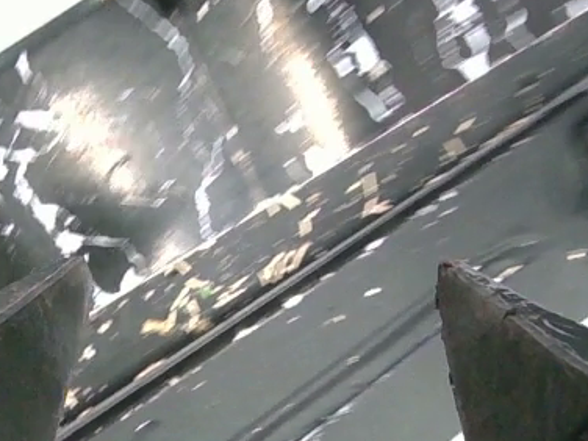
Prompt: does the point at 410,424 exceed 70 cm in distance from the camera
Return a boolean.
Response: False

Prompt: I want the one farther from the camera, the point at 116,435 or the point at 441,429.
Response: point at 441,429

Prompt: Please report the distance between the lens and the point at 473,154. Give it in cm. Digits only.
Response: 33.8

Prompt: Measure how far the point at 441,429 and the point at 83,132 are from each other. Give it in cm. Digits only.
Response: 23.3

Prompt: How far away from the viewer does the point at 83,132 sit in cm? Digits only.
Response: 23.6

